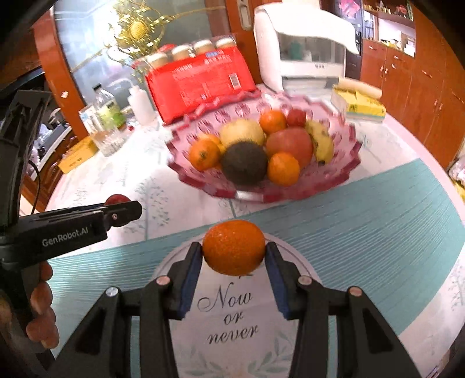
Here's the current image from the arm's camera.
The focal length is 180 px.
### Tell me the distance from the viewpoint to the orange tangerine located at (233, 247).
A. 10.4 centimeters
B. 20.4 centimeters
A.

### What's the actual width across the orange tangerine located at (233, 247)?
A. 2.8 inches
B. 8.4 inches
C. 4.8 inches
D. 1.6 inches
D.

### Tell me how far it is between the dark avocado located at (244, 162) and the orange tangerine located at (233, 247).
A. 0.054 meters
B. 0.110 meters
B.

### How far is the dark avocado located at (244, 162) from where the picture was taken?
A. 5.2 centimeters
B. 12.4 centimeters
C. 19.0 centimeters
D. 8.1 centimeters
C.

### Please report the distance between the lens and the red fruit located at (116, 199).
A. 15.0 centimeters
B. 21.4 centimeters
A.

